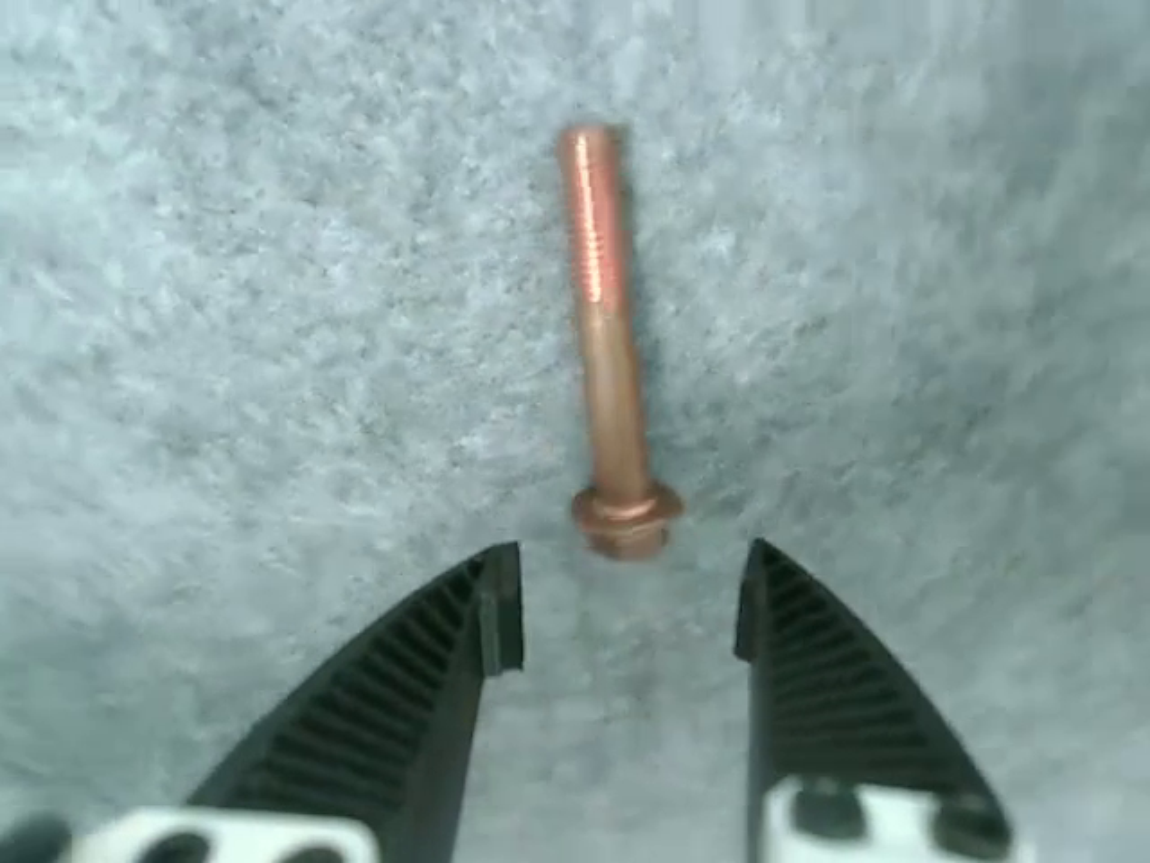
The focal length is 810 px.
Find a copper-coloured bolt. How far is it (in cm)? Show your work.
Position in the image: (611, 344)
Opposite edges: (565, 131), (635, 558)
Span in the image = √((635 - 565)² + (558 - 131)²) = 433 px
Actual span ≈ 7.7 cm
Depth = focal length · actual span / span in the image = 810 · 7.7 / 433 = 14.4 cm
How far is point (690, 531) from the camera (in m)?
0.16
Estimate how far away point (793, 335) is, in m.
0.15
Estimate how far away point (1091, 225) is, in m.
0.14
